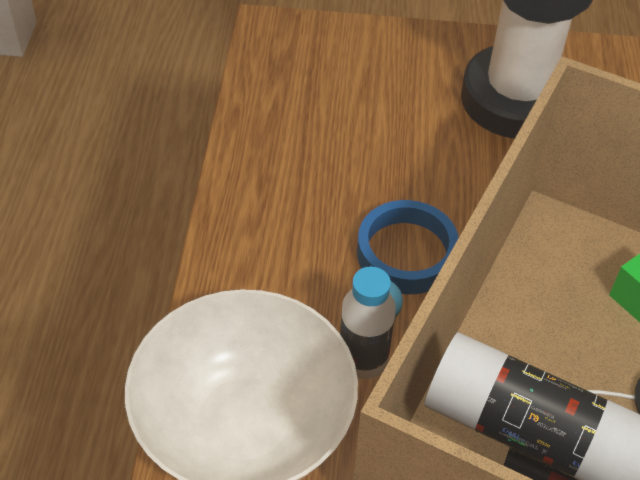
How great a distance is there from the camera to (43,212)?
1.916 metres

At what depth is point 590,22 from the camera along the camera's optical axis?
2289 mm

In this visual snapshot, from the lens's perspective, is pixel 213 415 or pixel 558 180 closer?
pixel 213 415

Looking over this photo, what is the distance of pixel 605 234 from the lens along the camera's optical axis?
3.272 feet

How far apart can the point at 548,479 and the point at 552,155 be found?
1.104 ft

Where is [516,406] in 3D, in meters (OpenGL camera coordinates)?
(0.136, -0.115, -0.713)

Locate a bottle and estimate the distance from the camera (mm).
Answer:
[368,321], 829 mm

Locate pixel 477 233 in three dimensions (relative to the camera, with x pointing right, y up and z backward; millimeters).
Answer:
(122, 5, -795)

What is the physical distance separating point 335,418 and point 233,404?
93 mm

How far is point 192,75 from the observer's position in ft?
7.064

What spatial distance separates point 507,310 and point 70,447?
924 millimetres

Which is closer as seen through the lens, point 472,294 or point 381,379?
point 381,379

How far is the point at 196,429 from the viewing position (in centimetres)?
85.6

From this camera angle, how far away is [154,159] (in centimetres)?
200.4

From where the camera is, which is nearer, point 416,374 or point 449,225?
point 416,374

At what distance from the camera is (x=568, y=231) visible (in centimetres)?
99.9

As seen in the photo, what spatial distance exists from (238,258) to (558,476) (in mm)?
365

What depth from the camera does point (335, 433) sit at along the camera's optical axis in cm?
81.9
